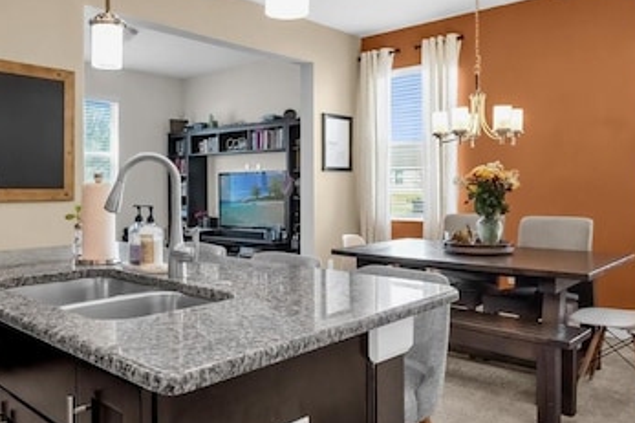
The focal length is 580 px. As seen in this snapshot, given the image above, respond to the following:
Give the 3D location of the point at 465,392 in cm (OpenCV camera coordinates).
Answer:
(83, 103, 341)

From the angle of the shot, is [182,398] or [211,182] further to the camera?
[211,182]

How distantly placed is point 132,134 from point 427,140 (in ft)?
12.8

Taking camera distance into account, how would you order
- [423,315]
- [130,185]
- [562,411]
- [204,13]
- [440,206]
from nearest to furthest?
[423,315] < [562,411] < [204,13] < [440,206] < [130,185]

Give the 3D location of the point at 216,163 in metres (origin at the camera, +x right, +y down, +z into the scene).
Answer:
(-1.35, -0.64, 7.54)

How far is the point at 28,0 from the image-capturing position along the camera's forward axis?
11.0ft

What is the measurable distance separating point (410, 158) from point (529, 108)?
123cm

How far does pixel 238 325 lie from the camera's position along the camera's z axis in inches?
45.1

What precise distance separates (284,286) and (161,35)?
194 inches

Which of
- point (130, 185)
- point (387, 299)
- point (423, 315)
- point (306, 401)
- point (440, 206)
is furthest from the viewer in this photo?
point (130, 185)

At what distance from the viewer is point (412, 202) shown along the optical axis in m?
5.91

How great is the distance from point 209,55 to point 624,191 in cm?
449

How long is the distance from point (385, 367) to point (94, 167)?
6.62 metres

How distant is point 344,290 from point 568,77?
415 centimetres

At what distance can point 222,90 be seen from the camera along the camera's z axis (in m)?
7.58

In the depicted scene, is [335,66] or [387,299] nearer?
[387,299]

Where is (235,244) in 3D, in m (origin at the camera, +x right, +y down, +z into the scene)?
(-1.03, 0.40, 7.01)

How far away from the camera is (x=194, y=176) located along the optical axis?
300 inches

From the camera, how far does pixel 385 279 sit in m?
1.74

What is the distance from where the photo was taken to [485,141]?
212 inches

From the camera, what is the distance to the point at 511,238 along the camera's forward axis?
534 centimetres

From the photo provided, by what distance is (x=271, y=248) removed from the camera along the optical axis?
6.68m
